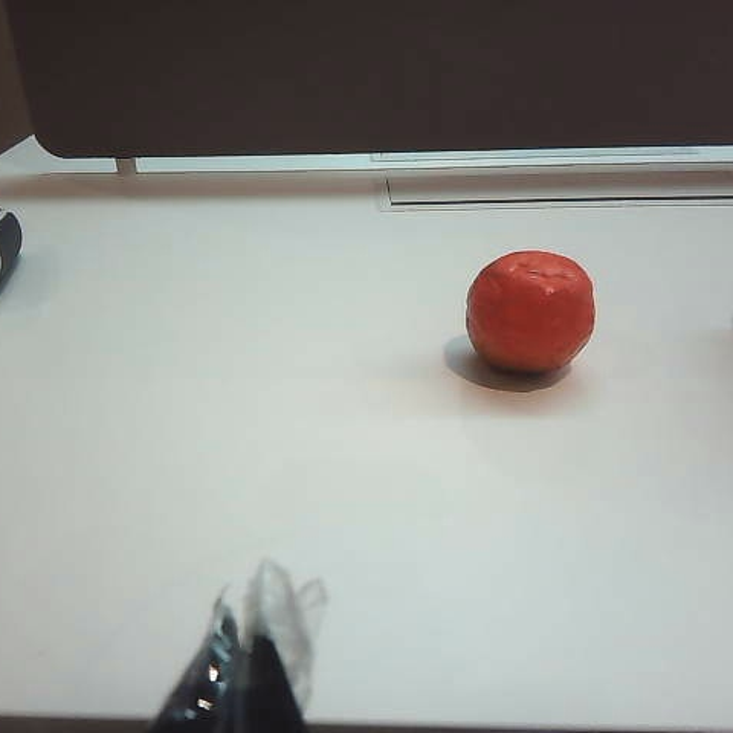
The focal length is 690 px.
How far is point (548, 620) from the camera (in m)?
0.274
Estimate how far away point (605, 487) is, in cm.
33.8
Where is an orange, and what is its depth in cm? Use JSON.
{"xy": [530, 312], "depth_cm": 38.8}
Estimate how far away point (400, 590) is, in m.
0.288
